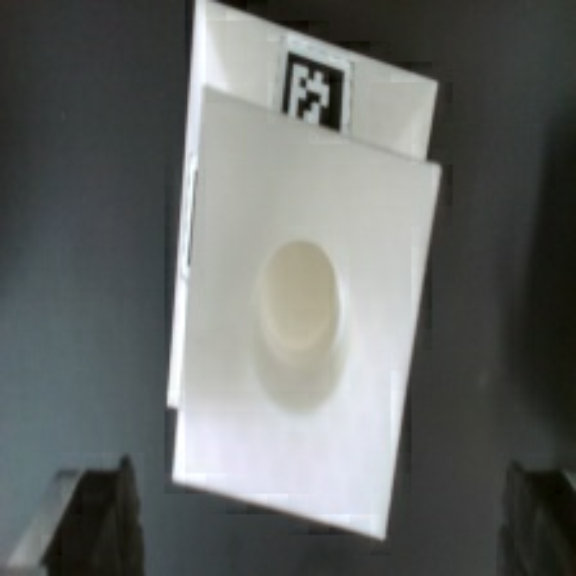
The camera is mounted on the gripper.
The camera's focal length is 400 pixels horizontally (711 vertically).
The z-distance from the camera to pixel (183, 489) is seventeen centimetres.
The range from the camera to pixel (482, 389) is seventeen centimetres.
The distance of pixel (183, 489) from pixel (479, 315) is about thirteen centimetres.
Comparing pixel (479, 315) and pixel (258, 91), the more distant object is pixel (479, 315).
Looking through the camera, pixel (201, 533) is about eighteen centimetres away.
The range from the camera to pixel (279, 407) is ten centimetres.
